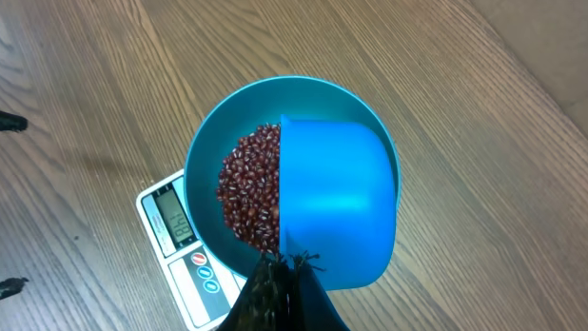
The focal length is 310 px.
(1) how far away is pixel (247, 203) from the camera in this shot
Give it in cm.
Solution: 27.6 cm or so.
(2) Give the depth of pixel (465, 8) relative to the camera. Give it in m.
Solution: The camera is 0.393 m from pixel (465, 8).
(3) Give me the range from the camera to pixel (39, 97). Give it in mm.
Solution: Its depth is about 357 mm.
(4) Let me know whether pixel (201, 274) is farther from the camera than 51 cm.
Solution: no
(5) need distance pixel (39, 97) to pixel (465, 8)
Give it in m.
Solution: Best guess: 0.536 m.
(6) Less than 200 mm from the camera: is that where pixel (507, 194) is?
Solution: no
